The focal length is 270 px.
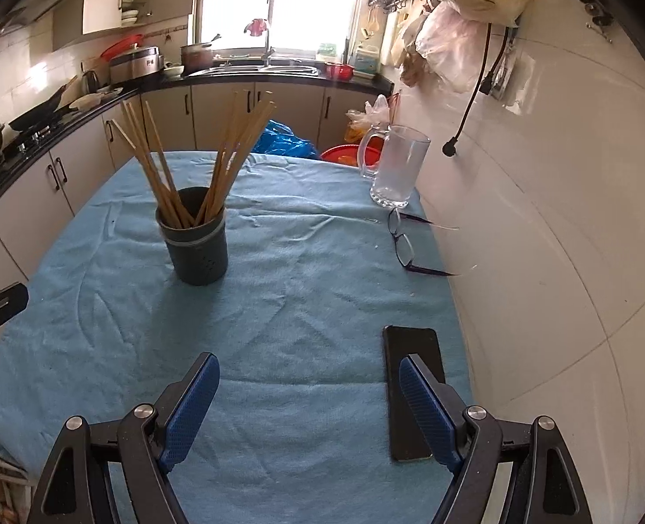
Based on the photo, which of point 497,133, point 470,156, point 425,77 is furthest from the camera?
point 425,77

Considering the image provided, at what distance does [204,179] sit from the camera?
18.96 inches

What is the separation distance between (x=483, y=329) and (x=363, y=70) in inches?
65.40

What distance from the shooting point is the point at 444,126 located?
25.99 inches

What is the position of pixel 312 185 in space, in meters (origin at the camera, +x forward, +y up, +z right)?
(0.514, 0.150, -0.019)

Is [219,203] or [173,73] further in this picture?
[173,73]

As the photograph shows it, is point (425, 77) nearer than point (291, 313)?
No

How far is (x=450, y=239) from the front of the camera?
2.034 ft

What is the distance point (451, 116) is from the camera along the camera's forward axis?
0.614 m

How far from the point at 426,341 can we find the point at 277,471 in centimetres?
22.7

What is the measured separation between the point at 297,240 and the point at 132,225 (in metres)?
0.284

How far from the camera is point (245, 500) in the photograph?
0.163 m

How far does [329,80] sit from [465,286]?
119.0 centimetres

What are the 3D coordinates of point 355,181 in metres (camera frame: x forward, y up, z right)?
(0.553, 0.171, 0.071)

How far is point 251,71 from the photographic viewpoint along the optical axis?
3.826ft

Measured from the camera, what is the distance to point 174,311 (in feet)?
0.937

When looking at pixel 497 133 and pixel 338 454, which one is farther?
pixel 497 133

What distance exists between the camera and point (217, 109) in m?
1.242

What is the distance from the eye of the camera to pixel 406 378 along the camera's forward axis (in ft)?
0.353

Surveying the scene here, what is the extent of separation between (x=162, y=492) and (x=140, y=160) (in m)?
0.293

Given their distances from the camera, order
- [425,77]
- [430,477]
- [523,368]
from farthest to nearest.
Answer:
1. [425,77]
2. [523,368]
3. [430,477]

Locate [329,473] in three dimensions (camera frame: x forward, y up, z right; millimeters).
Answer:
(196, -197, 9)

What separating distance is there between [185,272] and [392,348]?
0.865 feet
